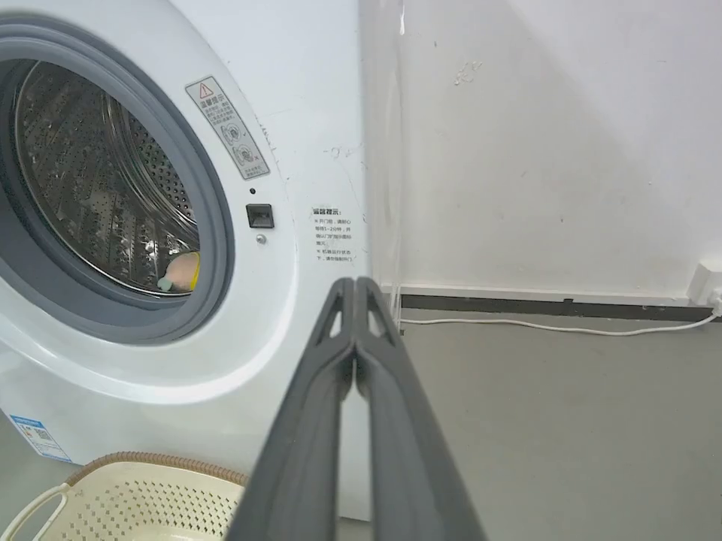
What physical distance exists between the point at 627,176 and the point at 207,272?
801mm

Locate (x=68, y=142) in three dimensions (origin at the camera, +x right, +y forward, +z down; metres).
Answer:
(-0.428, 0.507, -0.188)

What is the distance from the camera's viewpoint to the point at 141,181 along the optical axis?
2.036ft

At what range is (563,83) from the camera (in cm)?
67.7

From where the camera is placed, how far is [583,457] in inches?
23.94

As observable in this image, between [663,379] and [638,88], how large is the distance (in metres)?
0.556

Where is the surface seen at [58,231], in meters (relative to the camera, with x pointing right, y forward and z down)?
(-0.416, 0.479, -0.054)

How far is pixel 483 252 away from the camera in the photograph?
0.855 m

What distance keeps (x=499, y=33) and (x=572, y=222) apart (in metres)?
0.405

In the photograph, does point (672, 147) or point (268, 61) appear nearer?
point (268, 61)

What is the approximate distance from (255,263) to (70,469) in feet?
2.012

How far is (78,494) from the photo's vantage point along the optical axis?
0.452 m

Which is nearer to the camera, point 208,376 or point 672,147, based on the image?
point 208,376

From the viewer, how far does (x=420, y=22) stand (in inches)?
26.09

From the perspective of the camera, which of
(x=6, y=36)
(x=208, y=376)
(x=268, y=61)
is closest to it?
(x=268, y=61)

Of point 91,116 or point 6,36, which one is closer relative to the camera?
point 6,36

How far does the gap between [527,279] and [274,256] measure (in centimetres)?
70.9

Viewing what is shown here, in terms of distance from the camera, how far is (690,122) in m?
0.675

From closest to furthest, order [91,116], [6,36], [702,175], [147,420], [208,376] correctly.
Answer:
[6,36] < [208,376] < [147,420] < [91,116] < [702,175]

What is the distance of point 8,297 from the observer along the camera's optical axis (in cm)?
43.4

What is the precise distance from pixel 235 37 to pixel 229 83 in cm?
3.8

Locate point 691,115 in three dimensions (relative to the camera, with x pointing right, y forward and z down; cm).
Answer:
(60.8, 66.9, -28.5)

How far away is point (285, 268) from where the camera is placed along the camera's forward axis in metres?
0.337
